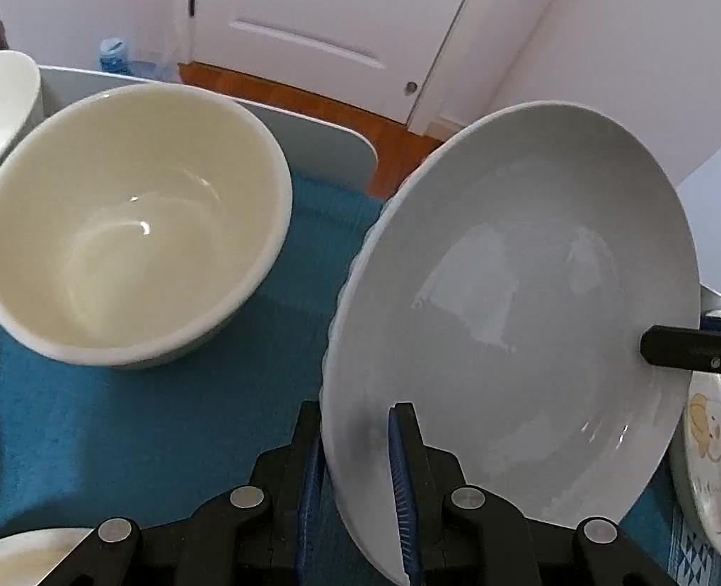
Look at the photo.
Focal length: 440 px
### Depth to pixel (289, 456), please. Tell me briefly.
Roughly 8.7cm.

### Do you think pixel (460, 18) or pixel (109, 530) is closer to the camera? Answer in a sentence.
Pixel (109, 530) is nearer the lens.

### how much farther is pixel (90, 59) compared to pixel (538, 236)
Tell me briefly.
53.3cm, approximately.

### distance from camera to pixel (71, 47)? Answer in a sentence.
Pixel (71, 47) sits about 59.6cm away.

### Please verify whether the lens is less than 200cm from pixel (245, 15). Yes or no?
Yes

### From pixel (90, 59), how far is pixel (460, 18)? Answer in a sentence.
That's roughly 81.6cm.

